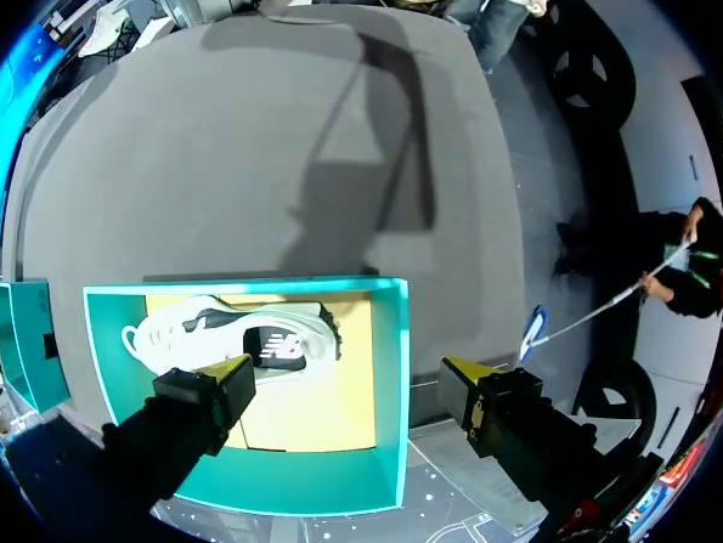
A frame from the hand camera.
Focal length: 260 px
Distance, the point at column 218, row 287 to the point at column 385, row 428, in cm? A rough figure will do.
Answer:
26 cm
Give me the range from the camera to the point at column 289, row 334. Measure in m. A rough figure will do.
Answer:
0.29 m
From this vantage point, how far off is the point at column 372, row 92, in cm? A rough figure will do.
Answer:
36 cm
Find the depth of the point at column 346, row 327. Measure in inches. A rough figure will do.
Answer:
14 in
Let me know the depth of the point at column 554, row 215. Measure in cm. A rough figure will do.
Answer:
134 cm
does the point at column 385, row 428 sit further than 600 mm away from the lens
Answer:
no
